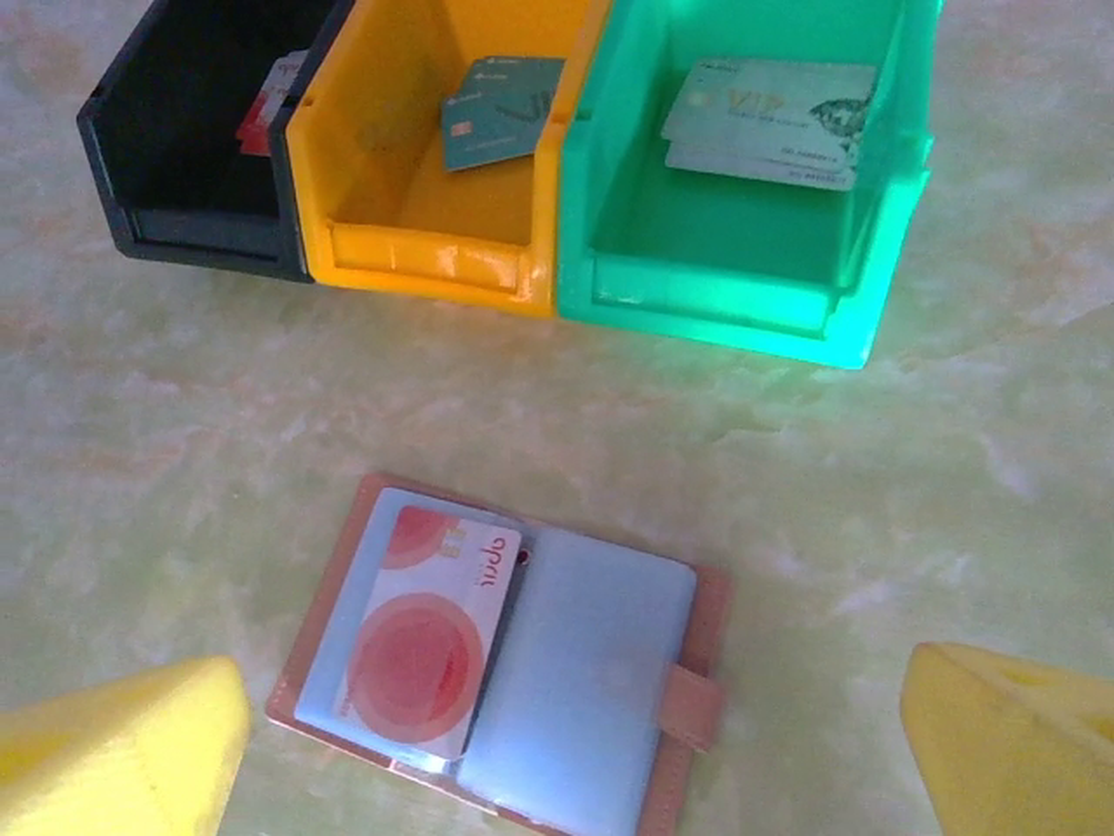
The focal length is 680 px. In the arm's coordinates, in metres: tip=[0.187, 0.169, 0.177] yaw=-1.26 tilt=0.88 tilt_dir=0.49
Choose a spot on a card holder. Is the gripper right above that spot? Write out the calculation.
Card holder: at (601, 697)
Going straight down, the gripper lands at: (672, 708)
Error right in the image ≈ -0.024 m
Error up in the image ≈ 0.004 m
Image right, in the arm's axes = (cos(yaw), sin(yaw)) = (cos(-1.26), sin(-1.26)) = (0.306, -0.952)
Image up, in the arm's axes = (-sin(yaw), cos(yaw)) = (0.952, 0.306)
Move = error right × image right + error up × image up = -0.024 × (0.306, -0.952) + 0.004 × (0.952, 0.306) = (-0.004, 0.024) m
New position = tip + move = (0.187, 0.169) + (-0.004, 0.024) = (0.183, 0.193) m
Length of the move = √((-0.004)² + 0.024²) = 0.024 m
Lined up (within 0.02 m)? 0.024 ≥ 0.02, so no
